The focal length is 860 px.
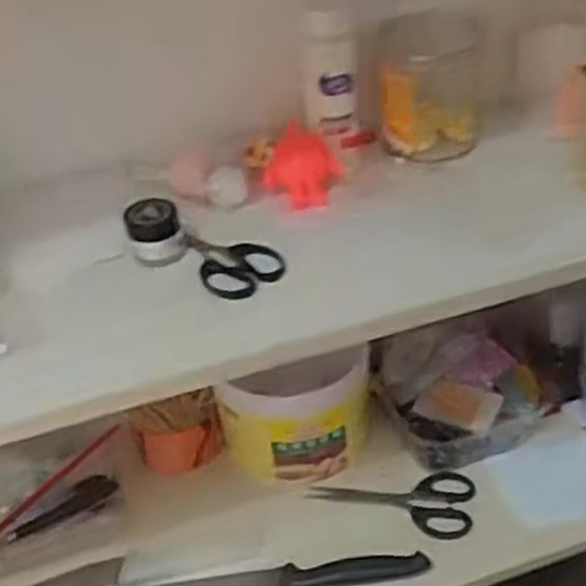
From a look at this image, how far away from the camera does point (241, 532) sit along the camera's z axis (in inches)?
29.96

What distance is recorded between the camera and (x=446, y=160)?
2.387ft

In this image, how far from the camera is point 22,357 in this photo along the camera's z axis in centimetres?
56.2

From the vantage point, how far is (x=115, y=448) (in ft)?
2.611

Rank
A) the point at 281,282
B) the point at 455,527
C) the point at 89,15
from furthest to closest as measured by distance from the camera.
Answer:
the point at 455,527
the point at 89,15
the point at 281,282

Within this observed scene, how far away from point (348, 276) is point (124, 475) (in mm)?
326

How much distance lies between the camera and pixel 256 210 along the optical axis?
68.0 cm

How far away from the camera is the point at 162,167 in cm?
68.3

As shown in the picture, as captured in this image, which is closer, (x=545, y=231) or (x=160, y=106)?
(x=545, y=231)

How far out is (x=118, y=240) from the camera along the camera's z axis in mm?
631

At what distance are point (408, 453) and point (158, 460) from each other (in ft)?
0.779

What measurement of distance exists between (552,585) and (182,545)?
32.7 centimetres

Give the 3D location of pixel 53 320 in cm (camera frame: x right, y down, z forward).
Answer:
(-15.9, 2.0, 58.9)

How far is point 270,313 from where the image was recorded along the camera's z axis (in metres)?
0.577

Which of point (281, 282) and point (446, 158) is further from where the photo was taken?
point (446, 158)

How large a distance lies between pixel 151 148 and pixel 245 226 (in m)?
0.249

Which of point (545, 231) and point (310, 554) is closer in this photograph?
point (545, 231)

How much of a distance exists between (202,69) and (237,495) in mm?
376

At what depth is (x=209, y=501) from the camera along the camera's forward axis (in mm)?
789

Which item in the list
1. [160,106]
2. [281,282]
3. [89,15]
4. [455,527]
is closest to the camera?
[281,282]

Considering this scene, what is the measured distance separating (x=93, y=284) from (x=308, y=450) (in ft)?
0.881

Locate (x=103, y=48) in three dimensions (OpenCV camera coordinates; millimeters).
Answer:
(-148, -189, 716)

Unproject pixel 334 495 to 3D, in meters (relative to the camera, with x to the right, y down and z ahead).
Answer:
(0.038, 0.188, 0.786)
